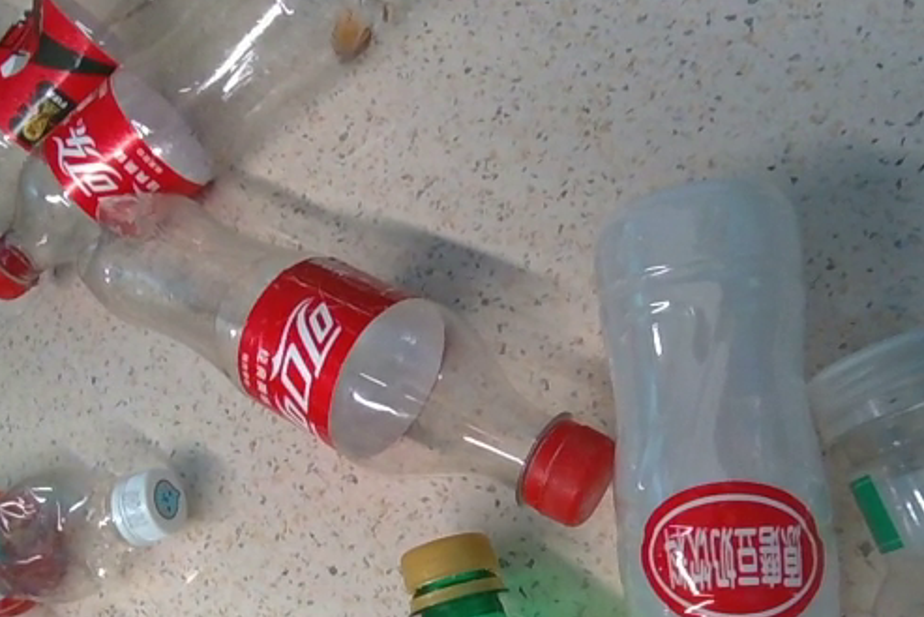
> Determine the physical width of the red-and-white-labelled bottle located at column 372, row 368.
2.2 inches
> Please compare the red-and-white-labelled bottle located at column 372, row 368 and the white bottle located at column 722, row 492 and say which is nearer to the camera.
The white bottle
